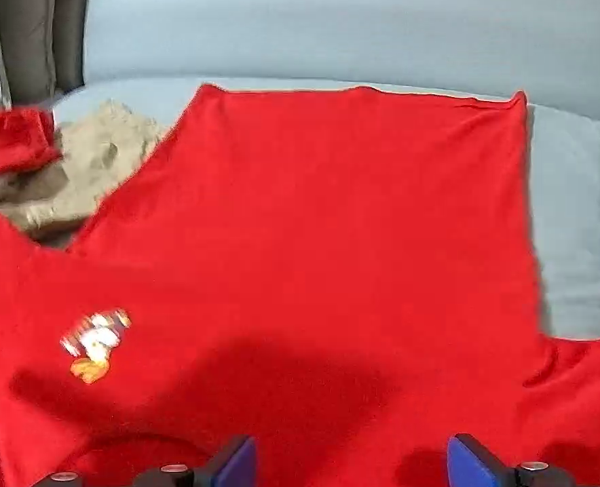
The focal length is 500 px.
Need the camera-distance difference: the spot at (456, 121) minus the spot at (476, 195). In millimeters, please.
96

